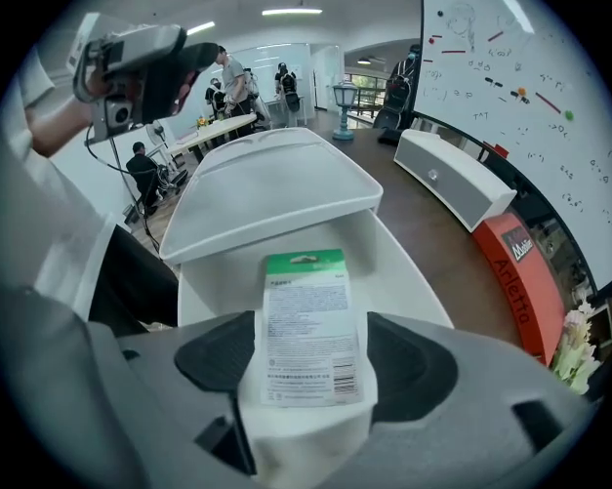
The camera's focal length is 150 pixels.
### What's the camera depth reading for the white open container near 408,284? Measure in cm.
9.4

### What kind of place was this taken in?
An indoor office or lab-like room

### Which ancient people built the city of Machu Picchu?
The Inca built Machu Picchu in the 15th century.

### Depth-wise, the surface at 305,164 or the surface at 416,272: which comes first?
surface at 416,272

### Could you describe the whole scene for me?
A wide fisheye view looks past a gripper toward a white container with its lid set askew, on a brown surface. A whiteboard with writing and colored magnets stands on the right, near a grey and white box-shaped item, a red box and some pale flowers. Several people are in the bright room behind, near a light-colored table.

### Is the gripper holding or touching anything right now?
It appears to have a flat retail package with a green top between its jaws, over a white container.

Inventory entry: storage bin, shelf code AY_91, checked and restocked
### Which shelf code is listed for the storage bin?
AY_91

### closest to cam between the surface at 419,189 and the small package near 311,327?
small package near 311,327

### Seen from the camera, which is farther off, the surface at 308,234 or the surface at 271,269?
surface at 308,234

